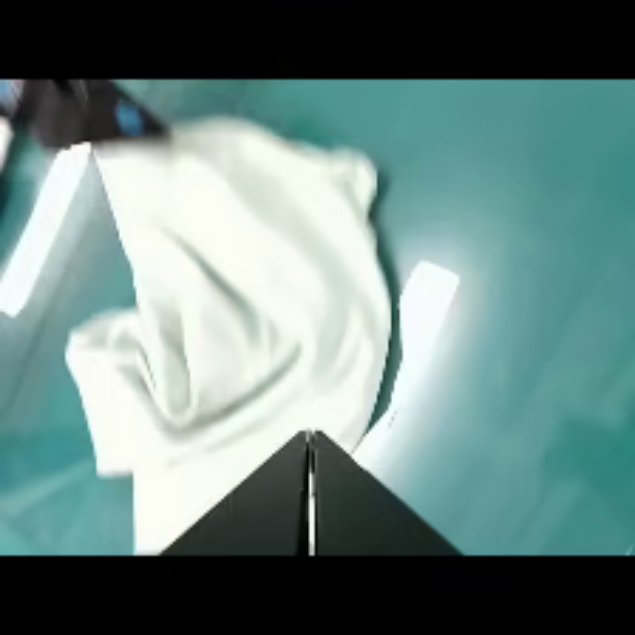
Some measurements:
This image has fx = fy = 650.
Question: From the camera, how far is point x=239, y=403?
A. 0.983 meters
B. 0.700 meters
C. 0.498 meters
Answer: C.

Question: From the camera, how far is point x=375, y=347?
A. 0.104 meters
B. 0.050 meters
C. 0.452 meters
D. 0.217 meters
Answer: C.

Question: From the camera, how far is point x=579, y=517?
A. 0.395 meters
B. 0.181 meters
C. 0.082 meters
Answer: A.

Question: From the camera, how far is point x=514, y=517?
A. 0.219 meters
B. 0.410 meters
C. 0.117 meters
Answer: B.

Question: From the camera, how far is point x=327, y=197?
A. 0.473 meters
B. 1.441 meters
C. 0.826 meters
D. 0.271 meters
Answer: A.

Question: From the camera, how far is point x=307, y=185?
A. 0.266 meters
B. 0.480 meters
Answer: B.

